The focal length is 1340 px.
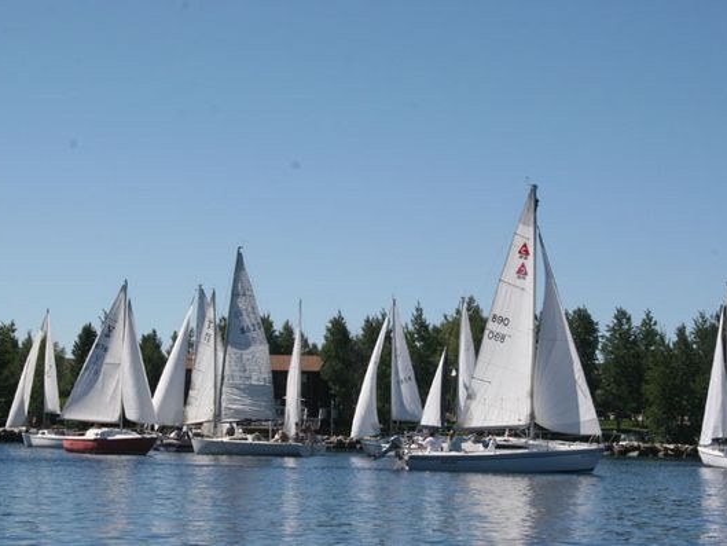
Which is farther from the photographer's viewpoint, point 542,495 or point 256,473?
point 256,473

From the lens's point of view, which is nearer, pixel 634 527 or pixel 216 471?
pixel 634 527

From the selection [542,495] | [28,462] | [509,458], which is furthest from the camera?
[28,462]

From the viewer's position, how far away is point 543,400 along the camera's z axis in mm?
61958

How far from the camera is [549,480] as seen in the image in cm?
5899

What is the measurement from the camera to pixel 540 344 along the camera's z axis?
206 feet

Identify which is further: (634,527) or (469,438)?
(469,438)

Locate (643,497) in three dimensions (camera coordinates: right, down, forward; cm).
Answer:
(1178, 941, 5638)

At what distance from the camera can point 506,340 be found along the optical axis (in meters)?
62.8

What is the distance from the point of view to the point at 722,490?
204 feet

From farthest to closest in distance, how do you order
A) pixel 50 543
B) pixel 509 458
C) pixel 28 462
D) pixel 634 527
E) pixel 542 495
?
pixel 28 462
pixel 509 458
pixel 542 495
pixel 634 527
pixel 50 543

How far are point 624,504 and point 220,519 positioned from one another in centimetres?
1786

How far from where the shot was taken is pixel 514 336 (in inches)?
2470

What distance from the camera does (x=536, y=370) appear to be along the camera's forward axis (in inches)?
2459

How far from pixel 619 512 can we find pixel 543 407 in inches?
600

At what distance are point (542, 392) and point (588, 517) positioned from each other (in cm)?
1837

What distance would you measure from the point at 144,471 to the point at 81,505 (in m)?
22.7

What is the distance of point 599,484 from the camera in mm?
59822

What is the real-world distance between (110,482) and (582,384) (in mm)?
21656

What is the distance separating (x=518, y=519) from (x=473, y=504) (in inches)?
216

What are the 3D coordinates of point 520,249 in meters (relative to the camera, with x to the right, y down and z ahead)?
(7.34, -1.09, 62.87)

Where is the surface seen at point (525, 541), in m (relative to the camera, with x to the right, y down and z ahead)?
(4.35, 7.20, 36.04)

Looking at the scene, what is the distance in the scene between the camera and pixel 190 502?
4622 centimetres
